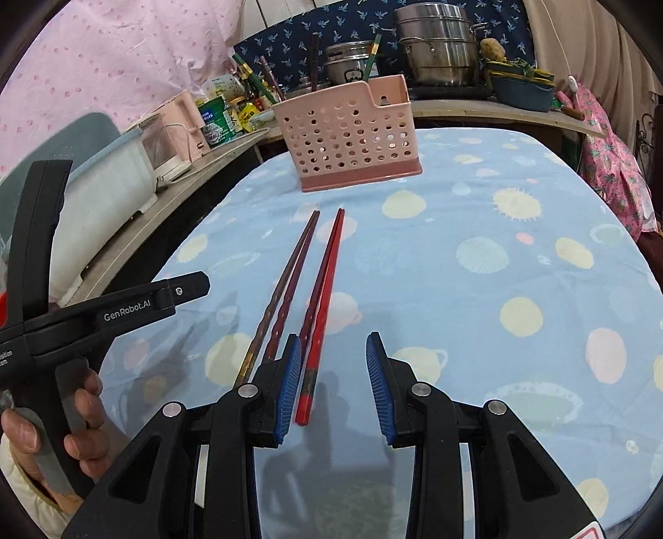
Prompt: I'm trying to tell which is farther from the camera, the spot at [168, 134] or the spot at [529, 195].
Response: the spot at [168, 134]

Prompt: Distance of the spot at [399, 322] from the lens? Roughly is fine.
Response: 7 inches

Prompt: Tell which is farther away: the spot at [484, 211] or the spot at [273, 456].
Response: the spot at [484, 211]

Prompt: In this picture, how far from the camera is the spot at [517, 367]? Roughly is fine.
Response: 5 inches

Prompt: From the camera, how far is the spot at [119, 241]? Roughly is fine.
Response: 14 inches

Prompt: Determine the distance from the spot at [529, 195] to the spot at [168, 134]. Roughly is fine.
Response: 34 inches

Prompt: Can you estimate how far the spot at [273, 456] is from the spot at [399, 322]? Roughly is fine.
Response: 5 inches

